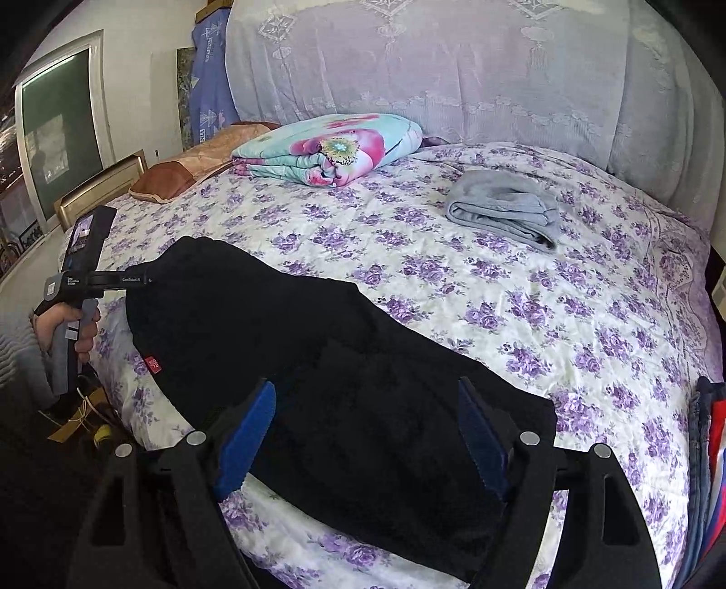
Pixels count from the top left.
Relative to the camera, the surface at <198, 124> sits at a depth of 111 centimetres.
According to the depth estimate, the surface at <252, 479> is 18 centimetres from the camera.
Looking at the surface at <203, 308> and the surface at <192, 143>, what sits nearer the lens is the surface at <203, 308>.
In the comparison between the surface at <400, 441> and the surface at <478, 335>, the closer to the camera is the surface at <400, 441>.
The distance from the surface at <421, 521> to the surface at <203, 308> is 31 centimetres.
